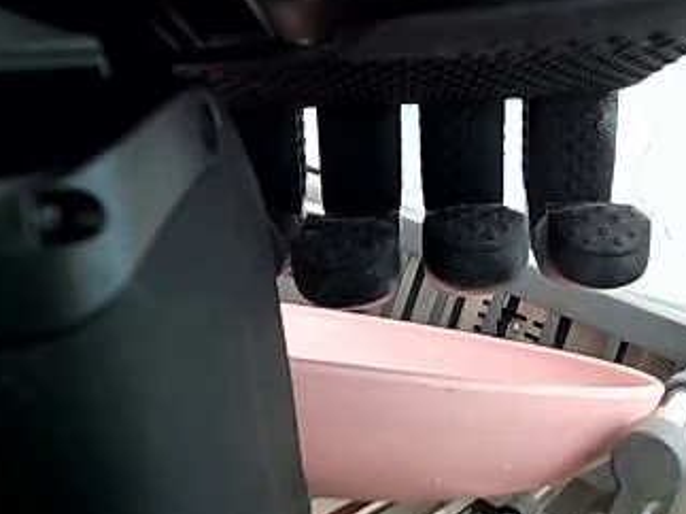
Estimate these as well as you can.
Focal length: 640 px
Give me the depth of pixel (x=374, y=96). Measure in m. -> It's roughly 0.086 metres from the lens.
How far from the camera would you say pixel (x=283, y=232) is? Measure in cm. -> Roughly 12.4 centimetres from the viewpoint.
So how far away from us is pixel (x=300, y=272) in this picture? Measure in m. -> I'd estimate 0.126 metres.
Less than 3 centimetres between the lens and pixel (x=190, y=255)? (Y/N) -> N
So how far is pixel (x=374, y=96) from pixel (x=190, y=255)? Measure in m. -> About 0.041 metres apart.
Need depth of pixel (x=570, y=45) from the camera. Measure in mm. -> That's 67 millimetres.
